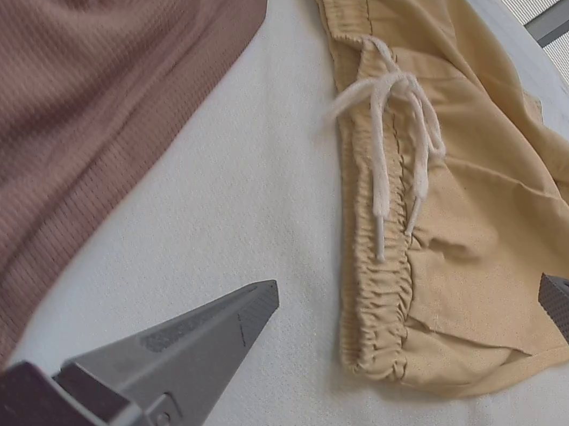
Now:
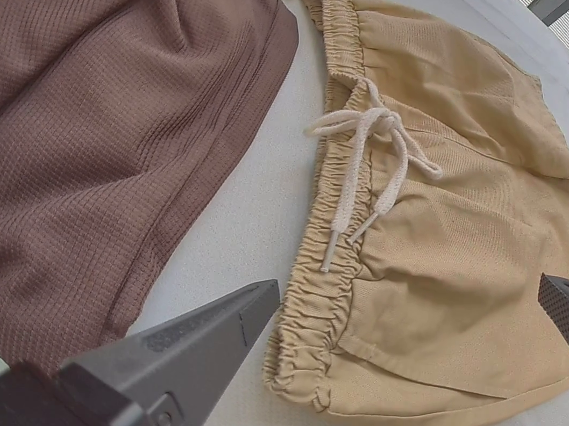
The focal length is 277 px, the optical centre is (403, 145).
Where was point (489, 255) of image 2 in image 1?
[492, 319]
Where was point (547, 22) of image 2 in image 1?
[541, 44]
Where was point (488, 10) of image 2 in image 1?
[488, 22]
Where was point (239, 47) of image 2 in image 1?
[170, 10]
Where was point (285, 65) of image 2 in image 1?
[238, 46]
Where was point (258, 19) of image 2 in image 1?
out of view
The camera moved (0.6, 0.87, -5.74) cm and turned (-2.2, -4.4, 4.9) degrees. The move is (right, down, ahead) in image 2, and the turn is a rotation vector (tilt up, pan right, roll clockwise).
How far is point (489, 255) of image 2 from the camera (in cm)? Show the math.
In image 1: (492, 319)
Lens distortion: too large to triangulate
Depth ≈ 20.4 cm
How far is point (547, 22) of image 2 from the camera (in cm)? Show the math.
In image 1: (541, 44)
Lens distortion: too large to triangulate
Depth ≈ 126.2 cm
